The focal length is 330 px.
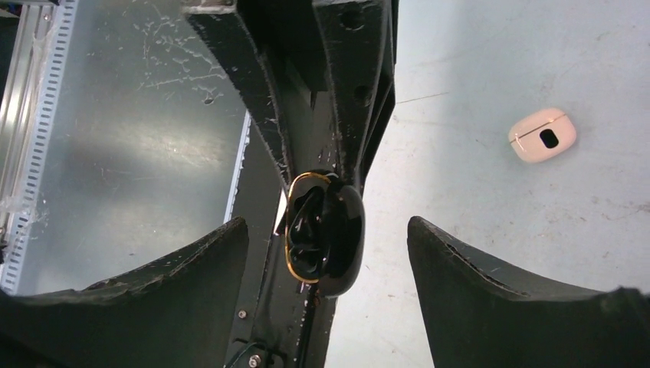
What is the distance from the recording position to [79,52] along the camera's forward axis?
1.674 ft

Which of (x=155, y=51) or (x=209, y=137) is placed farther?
(x=155, y=51)

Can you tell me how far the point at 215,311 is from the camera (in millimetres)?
107

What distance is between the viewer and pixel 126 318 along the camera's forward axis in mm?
62

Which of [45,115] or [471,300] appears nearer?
[471,300]

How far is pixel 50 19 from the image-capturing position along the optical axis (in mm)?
534

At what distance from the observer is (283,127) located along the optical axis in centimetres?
14.7

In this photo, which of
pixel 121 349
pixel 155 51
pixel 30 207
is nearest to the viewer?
pixel 121 349

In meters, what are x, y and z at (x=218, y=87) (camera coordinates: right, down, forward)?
(-0.143, -0.127, 0.433)

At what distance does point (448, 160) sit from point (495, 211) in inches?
2.76

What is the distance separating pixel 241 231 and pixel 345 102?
0.225 feet

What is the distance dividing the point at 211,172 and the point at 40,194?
1.035 feet

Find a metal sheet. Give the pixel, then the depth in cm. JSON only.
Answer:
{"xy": [115, 115], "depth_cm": 48.0}

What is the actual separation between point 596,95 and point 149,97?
535 millimetres

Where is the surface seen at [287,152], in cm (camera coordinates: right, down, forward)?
(-1.9, -1.5, 15.4)

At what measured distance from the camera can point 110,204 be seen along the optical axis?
1.547ft

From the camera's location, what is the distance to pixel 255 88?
133 millimetres

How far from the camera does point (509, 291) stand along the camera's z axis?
0.221 ft
